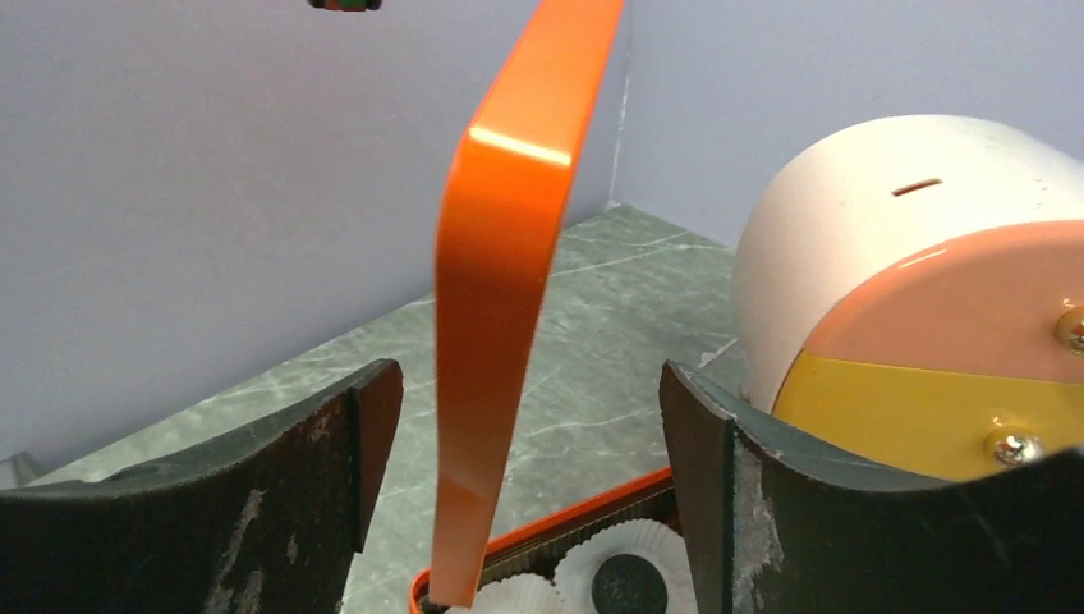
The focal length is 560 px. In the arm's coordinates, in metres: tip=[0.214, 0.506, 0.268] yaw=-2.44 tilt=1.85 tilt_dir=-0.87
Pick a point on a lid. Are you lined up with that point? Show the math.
Lid: at (505, 294)
Going straight down, the gripper lands: below the picture
Error right in the picture: about 0.001 m
Error up in the picture: about -0.049 m (as if seen from straight overhead; perspective puts the point's pixel above the landing spot)
Picture right, in the arm's axes = (cos(yaw), sin(yaw)) = (cos(-2.44), sin(-2.44)) = (-0.764, -0.645)
Picture up, in the arm's axes = (-sin(yaw), cos(yaw)) = (0.645, -0.764)
Move = error right * picture right + error up * picture up = 0.001 * (-0.764, -0.645) + (-0.049) * (0.645, -0.764) = (-0.032, 0.037) m
Goal = tip + move = (0.214, 0.506) + (-0.032, 0.037) = (0.182, 0.543) m
Length of the move = sqrt((-0.032)^2 + 0.037^2) = 0.049 m
Lined up (within 0.02 m)? 0.049 >= 0.02, so no
